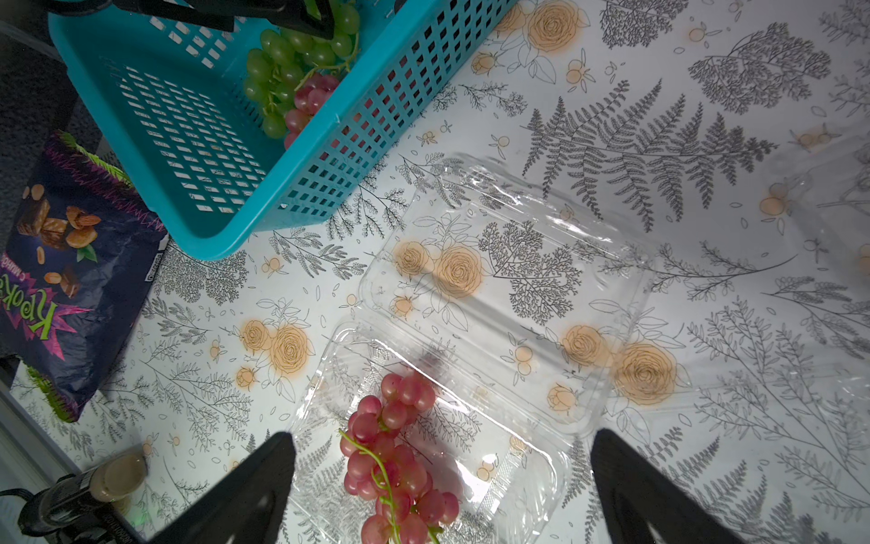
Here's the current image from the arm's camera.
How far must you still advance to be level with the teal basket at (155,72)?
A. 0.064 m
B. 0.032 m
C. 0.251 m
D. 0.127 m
C
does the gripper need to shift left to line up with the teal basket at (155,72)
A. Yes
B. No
A
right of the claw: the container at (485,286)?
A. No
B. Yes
B
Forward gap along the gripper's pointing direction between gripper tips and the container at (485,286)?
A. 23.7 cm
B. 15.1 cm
B
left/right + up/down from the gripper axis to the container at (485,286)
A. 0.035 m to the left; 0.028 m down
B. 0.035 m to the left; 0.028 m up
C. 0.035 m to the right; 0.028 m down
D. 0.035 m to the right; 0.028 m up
C
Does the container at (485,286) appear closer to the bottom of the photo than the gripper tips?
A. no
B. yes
A
